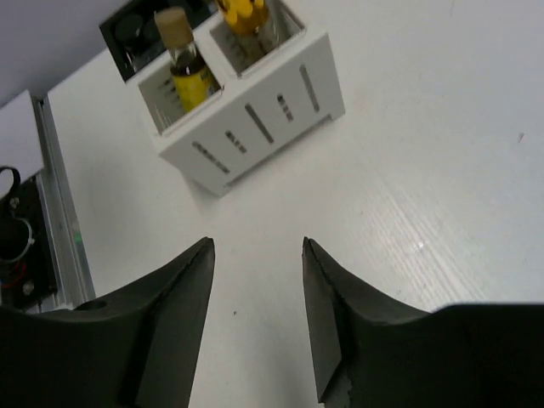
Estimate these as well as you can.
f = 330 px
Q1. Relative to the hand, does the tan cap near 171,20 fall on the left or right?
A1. left

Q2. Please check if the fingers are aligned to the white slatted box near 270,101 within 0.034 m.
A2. no

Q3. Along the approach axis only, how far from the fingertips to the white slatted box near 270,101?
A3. about 0.203 m

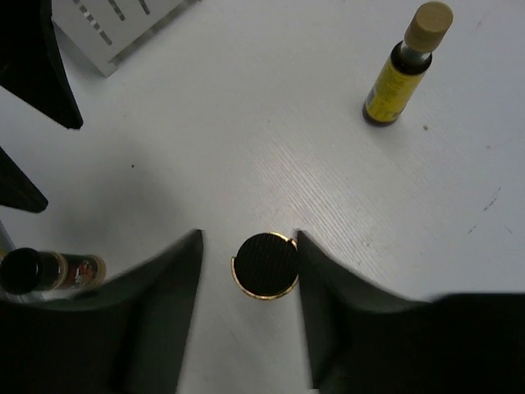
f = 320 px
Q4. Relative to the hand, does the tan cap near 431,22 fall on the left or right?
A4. right

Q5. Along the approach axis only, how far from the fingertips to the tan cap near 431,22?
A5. about 0.180 m

